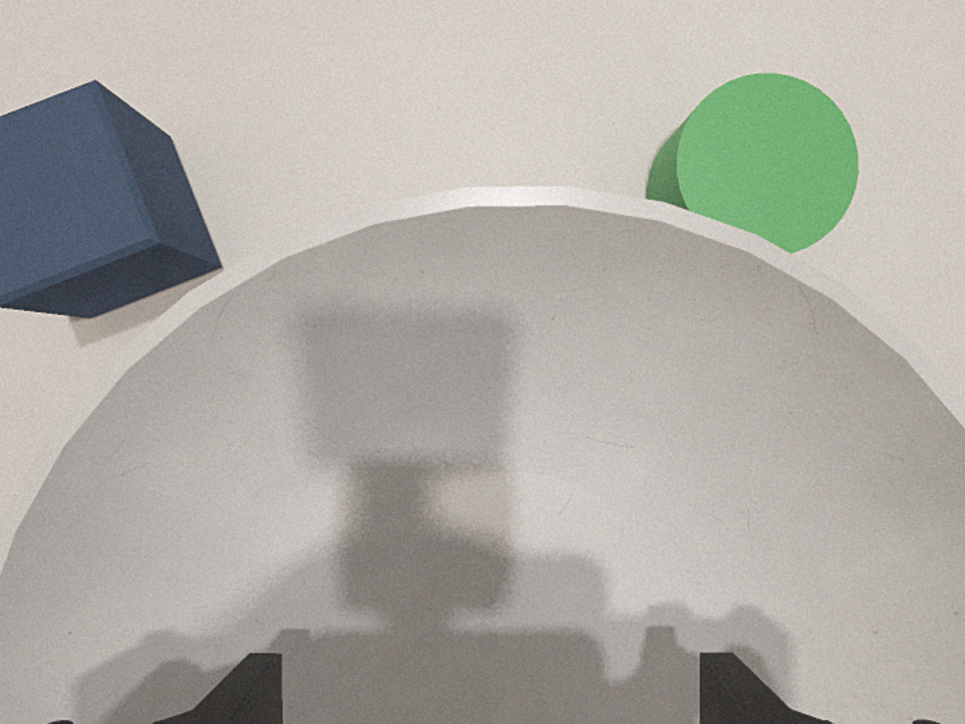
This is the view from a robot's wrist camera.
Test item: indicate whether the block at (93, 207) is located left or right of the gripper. Left
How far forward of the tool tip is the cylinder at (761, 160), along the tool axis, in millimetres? 15 millimetres
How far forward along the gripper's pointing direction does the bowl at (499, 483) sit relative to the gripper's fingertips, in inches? 1.2 inches
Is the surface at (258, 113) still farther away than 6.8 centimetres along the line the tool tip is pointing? No
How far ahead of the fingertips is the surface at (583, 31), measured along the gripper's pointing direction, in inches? 1.4 inches
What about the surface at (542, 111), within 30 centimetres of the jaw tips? Yes
